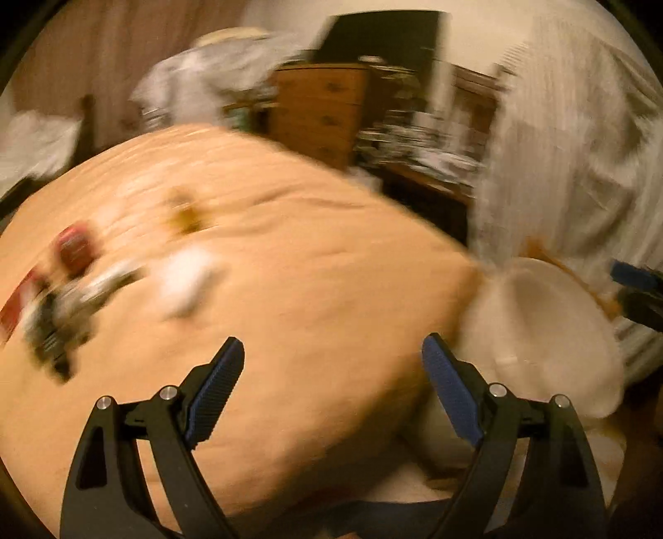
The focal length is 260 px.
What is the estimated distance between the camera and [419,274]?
28.9 cm

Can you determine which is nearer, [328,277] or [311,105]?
[328,277]

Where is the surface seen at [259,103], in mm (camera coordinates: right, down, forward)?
(-571, -1311, 1559)

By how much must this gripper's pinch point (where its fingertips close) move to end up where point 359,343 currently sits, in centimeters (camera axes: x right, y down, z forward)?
(2.2, 2.4, 8.5)

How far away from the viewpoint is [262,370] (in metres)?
0.186

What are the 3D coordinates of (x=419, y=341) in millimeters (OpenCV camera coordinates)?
(80, 63, 226)

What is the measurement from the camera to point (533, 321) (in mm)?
323

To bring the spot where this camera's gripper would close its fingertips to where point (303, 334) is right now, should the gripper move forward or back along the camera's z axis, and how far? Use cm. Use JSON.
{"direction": "forward", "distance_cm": 8.5}

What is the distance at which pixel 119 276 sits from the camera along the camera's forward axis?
0.723ft

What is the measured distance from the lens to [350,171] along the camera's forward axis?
119.9cm

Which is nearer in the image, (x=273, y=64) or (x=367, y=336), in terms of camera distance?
(x=367, y=336)

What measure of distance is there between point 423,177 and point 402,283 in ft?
2.482

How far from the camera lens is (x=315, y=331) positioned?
0.219 metres

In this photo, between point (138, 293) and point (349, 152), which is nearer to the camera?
point (138, 293)

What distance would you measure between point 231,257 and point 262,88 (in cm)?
187.0

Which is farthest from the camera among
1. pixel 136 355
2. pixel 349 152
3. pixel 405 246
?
pixel 349 152

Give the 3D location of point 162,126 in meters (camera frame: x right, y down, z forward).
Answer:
(-1.346, -1.162, 1.394)

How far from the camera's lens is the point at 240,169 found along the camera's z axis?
0.472 metres

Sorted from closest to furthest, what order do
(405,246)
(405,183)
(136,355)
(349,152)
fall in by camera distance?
(136,355) < (405,246) < (405,183) < (349,152)

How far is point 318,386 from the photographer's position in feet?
0.601

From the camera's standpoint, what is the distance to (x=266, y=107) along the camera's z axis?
1520mm

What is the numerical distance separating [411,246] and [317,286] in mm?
146

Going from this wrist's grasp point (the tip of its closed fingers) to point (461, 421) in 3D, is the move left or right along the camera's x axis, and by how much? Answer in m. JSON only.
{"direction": "right", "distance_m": 0.043}

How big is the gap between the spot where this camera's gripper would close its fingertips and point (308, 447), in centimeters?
9.2

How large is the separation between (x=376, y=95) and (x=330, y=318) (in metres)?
1.153

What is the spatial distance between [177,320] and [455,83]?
139.1 centimetres

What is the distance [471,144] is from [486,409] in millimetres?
1238
